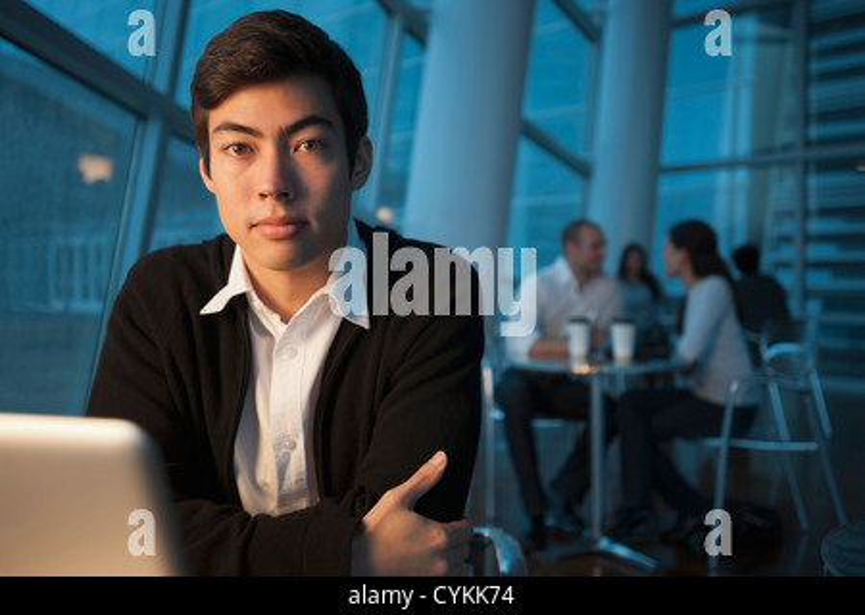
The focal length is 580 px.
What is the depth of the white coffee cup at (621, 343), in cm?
237.5
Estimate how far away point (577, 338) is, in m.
2.371
